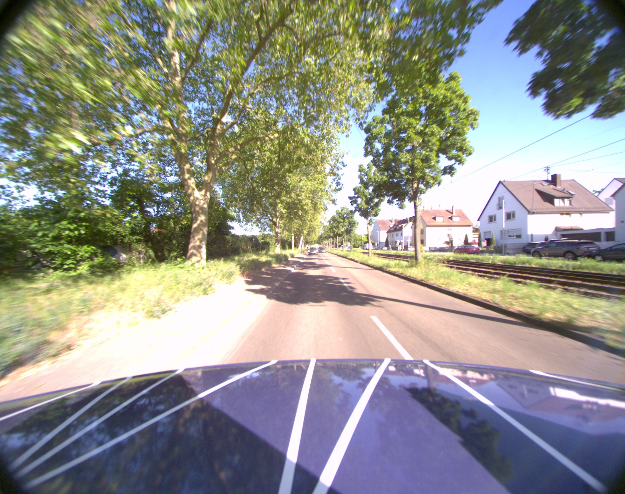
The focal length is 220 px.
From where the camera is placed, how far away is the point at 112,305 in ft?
15.4

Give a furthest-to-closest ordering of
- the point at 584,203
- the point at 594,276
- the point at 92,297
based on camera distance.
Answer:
the point at 584,203
the point at 594,276
the point at 92,297

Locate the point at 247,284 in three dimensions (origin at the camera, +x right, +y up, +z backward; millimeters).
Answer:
(-2871, -1497, -9521)

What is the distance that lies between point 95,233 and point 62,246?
146cm

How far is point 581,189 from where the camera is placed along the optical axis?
34.1 meters

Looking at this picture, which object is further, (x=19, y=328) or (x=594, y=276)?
(x=594, y=276)

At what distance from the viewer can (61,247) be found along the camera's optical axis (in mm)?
9516

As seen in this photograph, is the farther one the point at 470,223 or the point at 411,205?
the point at 470,223

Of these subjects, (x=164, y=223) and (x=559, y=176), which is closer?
(x=164, y=223)

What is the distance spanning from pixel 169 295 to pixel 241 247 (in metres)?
24.7

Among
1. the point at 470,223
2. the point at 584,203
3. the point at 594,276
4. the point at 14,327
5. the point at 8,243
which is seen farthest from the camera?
the point at 470,223

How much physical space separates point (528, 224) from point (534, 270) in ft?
85.0

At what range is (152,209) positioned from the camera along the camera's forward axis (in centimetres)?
1344

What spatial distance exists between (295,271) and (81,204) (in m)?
11.2

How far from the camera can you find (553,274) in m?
11.8

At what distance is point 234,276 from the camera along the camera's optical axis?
361 inches

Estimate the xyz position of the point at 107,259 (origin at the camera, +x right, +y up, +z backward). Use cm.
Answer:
(-1008, -51, -1073)

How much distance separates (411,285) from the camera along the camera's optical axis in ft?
29.6

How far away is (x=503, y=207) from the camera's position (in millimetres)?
35813

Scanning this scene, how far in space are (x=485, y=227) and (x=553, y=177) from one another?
37.2 ft

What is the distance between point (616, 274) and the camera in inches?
387

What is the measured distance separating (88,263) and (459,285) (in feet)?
50.5

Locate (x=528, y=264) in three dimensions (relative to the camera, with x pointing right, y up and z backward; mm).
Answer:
(13653, -982, -13937)
